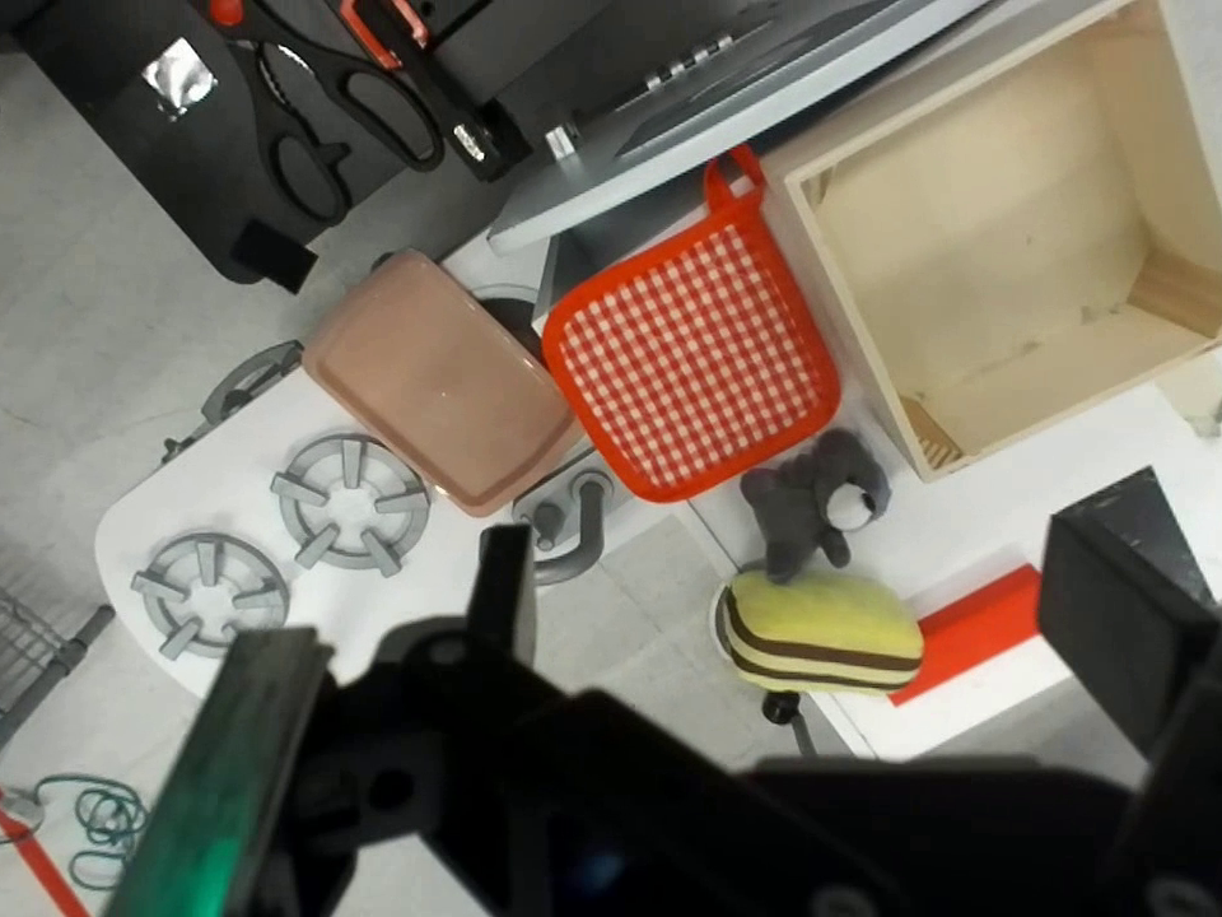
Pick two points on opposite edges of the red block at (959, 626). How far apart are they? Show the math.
Physical size ≈ 3.2 cm
Endpoints: (948, 605), (979, 665)
Apparent size = sqrt((979 - 948)^2 + (665 - 605)^2) = 68 px
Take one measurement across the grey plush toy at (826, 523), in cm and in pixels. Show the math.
Physical size ≈ 5.2 cm
Endpoints: (791, 456), (847, 563)
Apparent size = sqrt((847 - 791)^2 + (563 - 456)^2) = 121 px
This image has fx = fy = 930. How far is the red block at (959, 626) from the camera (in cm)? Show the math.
Depth = focal length * physical size / apparent size = 930 * 3.2 / 68 = 43.8 cm
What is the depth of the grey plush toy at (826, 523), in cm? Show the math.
Depth = focal length * physical size / apparent size = 930 * 5.2 / 121 = 40.0 cm
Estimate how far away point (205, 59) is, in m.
0.467
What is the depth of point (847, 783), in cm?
9.3
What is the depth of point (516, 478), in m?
0.829
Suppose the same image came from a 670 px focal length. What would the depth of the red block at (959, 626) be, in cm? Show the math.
Depth = focal length * physical size / apparent size = 670 * 3.2 / 68 = 31.5 cm
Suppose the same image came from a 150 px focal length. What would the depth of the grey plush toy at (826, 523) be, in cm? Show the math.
Depth = focal length * physical size / apparent size = 150 * 5.2 / 121 = 6.4 cm
